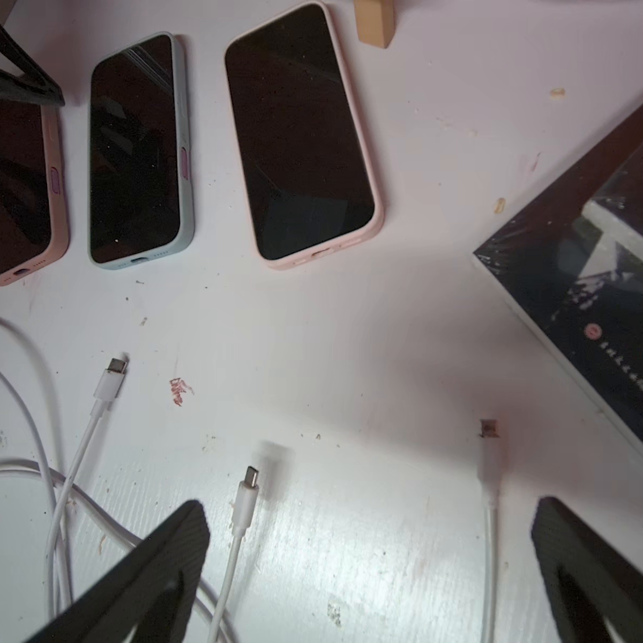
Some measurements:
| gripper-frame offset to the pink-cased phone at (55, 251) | 21.0 cm to the left, 1.7 cm up, 17.1 cm forward. |
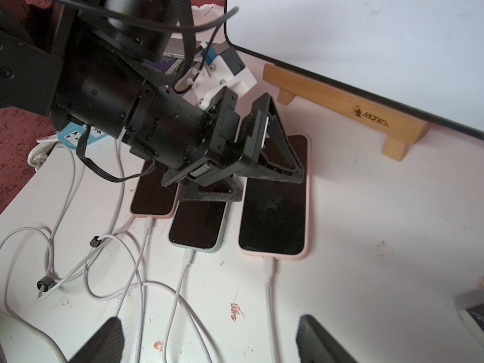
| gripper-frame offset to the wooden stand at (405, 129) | 17.1 cm to the right, 4.1 cm up, 15.0 cm forward. |
